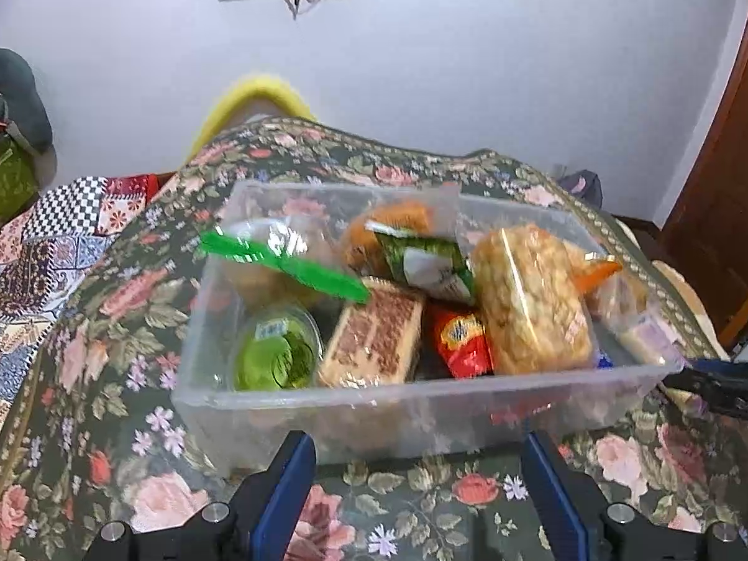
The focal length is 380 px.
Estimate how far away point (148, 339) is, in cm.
20.0
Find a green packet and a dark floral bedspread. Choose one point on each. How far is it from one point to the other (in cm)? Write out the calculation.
Green packet: at (427, 263), depth ≈ 17.4 cm
Dark floral bedspread: at (404, 555), depth ≈ 15.6 cm
Difference across the image ≈ 13.5 cm
Depth difference = 17.4 - 15.6 = 1.8 cm
Straight-line distance = sqrt(difference across the image^2 + depth difference^2) = sqrt(13.5^2 + 1.8^2) = 13.6 cm
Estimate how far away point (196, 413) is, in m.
0.117
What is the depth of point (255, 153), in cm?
40.3
